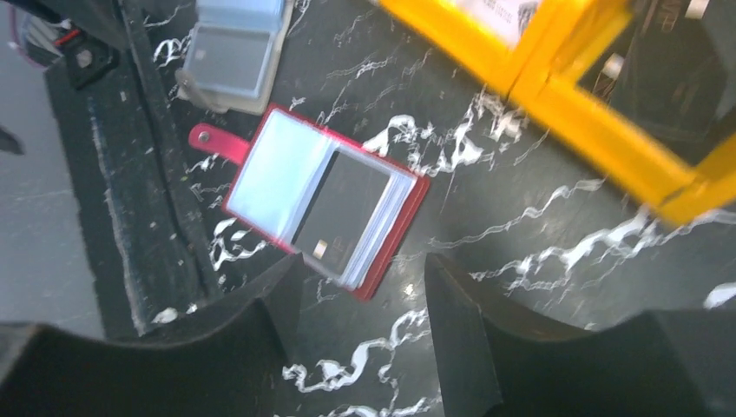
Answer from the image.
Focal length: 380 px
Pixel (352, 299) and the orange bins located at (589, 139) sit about 8 in from each other.
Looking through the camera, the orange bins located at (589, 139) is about 8 in away.
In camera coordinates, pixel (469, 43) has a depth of 9 in.
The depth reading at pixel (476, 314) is 3 in.
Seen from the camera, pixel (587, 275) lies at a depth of 9 in.
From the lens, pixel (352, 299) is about 12 in away.
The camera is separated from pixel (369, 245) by 11 in.
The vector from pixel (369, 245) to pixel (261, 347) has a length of 7 in.
